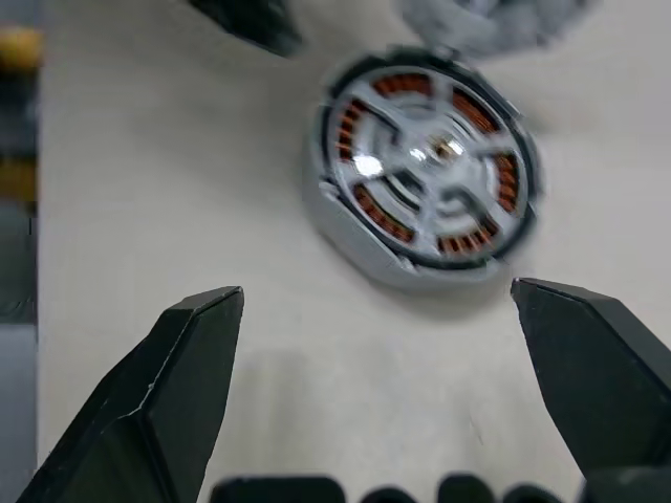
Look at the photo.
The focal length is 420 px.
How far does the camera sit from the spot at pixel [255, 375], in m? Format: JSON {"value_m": 0.140}
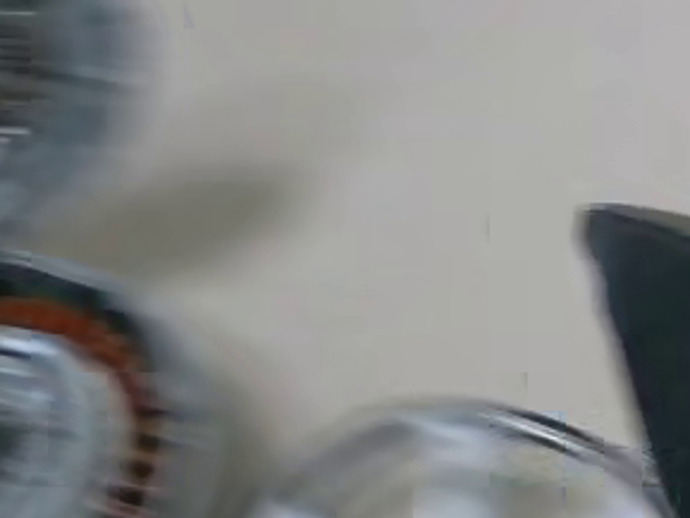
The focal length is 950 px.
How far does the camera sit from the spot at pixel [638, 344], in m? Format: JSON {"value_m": 0.099}
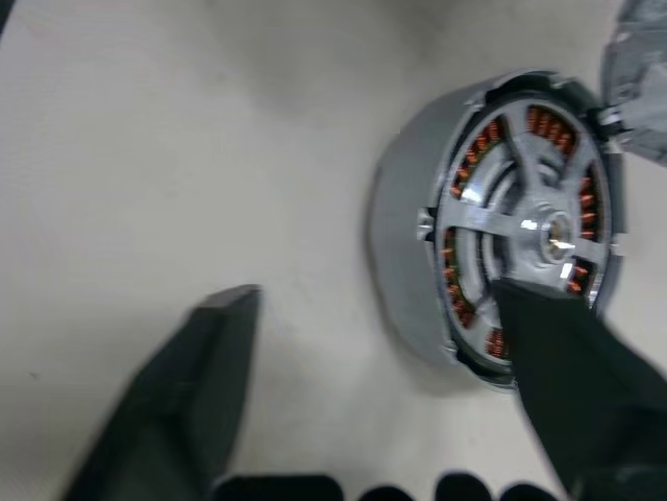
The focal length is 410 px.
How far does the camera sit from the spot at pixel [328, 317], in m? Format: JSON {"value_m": 0.129}
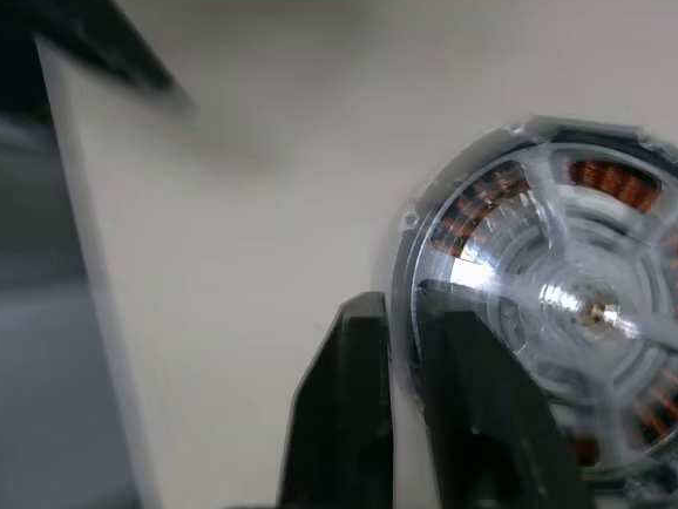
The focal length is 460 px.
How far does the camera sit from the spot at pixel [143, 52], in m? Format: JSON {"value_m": 0.091}
